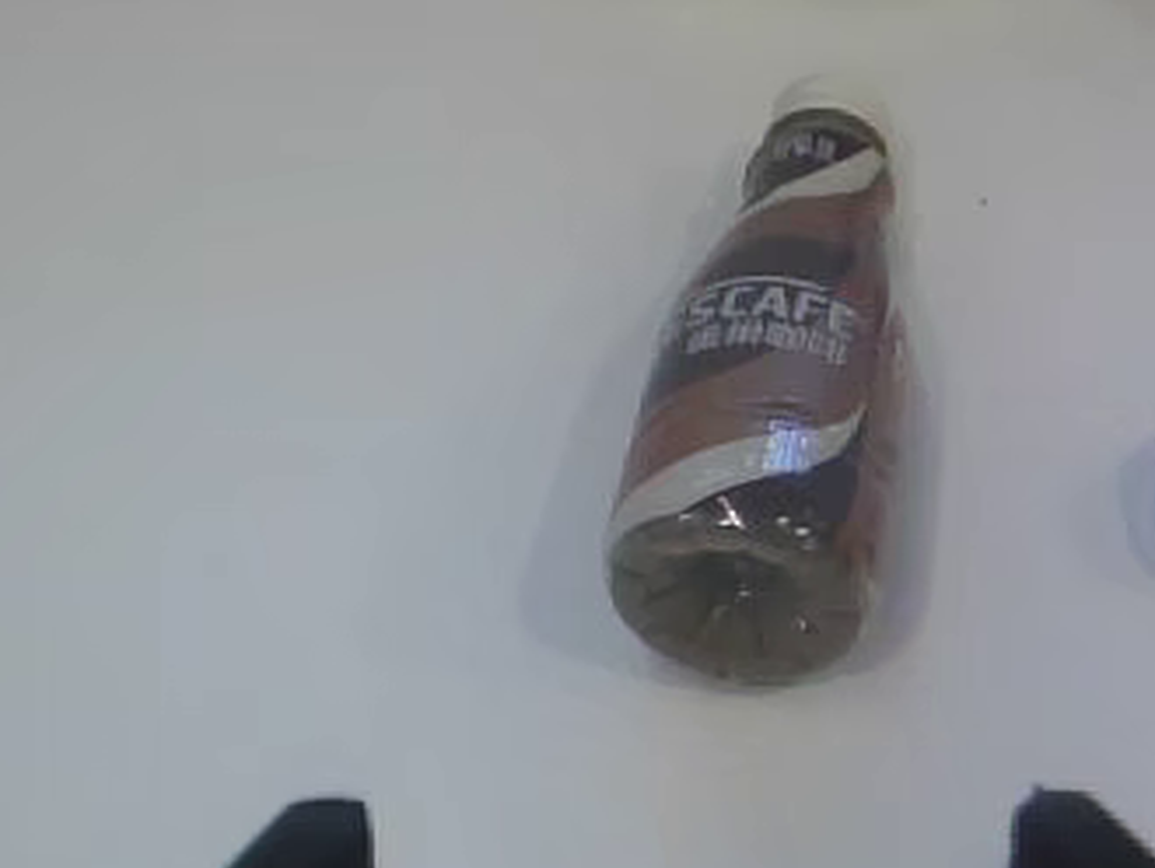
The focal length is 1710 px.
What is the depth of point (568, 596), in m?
0.390
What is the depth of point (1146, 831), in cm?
34.8
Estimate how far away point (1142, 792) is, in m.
0.354
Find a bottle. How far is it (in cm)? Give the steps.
Pixel: (757, 488)
Edge pixels: (660, 351), (898, 411)
Span in the image = sqrt((898 - 660)^2 + (411 - 351)^2) = 245 px
Actual span ≈ 5.2 cm
Distance from the camera = focal length * actual span / span in the image = 1710 * 5.2 / 245 = 36.3 cm
